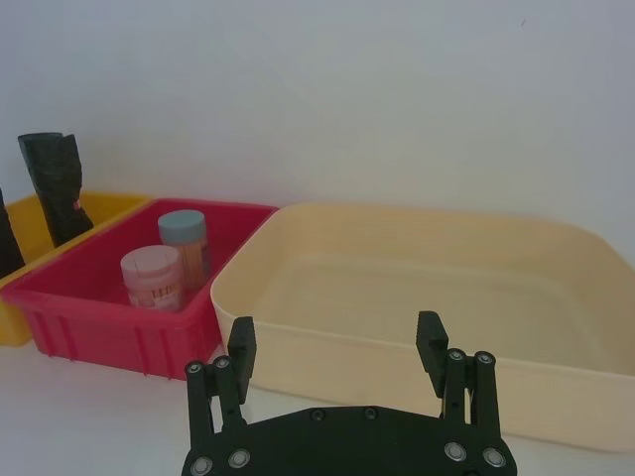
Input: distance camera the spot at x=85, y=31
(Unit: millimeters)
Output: ~495 mm.
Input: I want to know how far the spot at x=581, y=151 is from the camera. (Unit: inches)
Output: ~16.0 in.
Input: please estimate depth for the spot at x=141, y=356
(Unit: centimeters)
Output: ~33.0 cm.
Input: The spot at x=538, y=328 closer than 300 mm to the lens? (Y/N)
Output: N.
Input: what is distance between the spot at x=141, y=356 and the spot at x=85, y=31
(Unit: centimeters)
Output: ~42.9 cm.
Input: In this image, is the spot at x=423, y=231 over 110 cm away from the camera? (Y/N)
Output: N.
